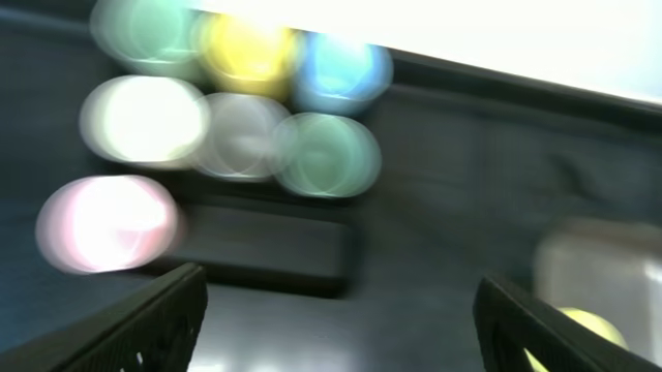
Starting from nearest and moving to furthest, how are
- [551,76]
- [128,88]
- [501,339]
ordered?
[501,339] < [128,88] < [551,76]

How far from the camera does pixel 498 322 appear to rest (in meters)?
0.082

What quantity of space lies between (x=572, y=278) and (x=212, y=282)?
0.450m

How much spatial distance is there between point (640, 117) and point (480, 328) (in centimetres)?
55.1

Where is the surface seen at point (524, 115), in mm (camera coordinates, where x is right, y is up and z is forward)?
(278, 100, 462)

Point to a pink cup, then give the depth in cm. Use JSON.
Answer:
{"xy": [103, 223], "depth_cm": 31.7}

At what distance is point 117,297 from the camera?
323 millimetres

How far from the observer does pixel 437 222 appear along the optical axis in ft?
1.349

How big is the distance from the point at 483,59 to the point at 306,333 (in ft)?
1.215

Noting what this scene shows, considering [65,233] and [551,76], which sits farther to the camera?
[551,76]

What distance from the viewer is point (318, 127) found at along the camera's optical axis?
32.2 centimetres

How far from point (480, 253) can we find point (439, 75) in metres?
0.227

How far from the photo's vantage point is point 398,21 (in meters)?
0.352

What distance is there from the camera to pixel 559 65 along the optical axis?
396 mm

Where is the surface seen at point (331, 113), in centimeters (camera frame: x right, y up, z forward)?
(0.7, 7.5, 33.9)

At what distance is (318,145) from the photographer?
31.8 cm

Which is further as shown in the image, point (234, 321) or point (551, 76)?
point (551, 76)

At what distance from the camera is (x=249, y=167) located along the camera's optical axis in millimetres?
301
